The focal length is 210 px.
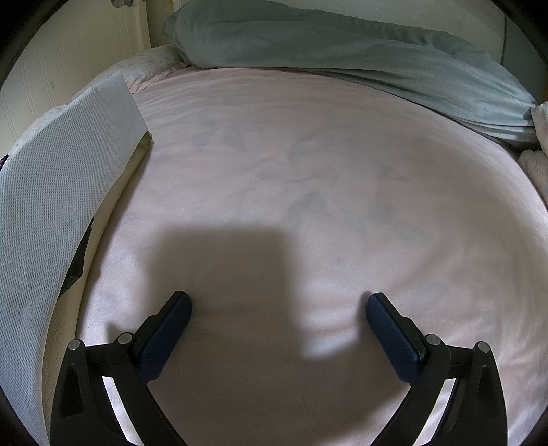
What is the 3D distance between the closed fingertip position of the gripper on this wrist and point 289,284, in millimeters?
6

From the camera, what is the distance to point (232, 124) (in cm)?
24.3

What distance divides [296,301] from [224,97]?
0.34 meters

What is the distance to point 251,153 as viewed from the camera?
0.20m

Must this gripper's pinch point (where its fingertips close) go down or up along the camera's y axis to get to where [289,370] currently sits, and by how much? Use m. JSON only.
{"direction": "down", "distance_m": 0.042}

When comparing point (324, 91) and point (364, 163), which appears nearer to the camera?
point (364, 163)

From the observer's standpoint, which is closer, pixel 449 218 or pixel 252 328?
pixel 252 328

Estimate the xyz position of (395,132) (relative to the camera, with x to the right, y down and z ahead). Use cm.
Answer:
(16.1, -14.0, 24.4)

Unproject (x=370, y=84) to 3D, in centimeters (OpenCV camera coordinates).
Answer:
(19.3, -31.9, 34.7)

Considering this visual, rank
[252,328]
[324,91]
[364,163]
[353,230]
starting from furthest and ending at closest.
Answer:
1. [324,91]
2. [364,163]
3. [353,230]
4. [252,328]

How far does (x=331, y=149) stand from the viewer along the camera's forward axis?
0.21m

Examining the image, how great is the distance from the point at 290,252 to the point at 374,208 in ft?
0.27

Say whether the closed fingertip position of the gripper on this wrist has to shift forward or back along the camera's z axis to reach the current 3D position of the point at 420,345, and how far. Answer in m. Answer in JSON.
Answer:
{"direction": "back", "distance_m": 0.065}

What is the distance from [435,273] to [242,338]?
0.15m

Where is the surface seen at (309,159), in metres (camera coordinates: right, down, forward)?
(0.028, -0.072, 0.200)

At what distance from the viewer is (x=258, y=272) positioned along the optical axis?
0.450 feet

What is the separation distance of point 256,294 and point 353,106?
0.32 m

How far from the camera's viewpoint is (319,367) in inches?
4.09

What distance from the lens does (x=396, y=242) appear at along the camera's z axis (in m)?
0.15

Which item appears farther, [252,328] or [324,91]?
[324,91]

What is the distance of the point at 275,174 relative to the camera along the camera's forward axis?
0.613 ft

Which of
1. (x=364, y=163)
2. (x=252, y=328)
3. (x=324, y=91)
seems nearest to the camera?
(x=252, y=328)

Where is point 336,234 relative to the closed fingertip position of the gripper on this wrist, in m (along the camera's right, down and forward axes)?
(0.040, -0.035, 0.024)

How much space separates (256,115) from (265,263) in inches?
8.33

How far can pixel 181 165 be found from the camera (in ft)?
0.65

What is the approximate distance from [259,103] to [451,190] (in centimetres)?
29.0

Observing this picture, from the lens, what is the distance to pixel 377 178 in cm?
18.8
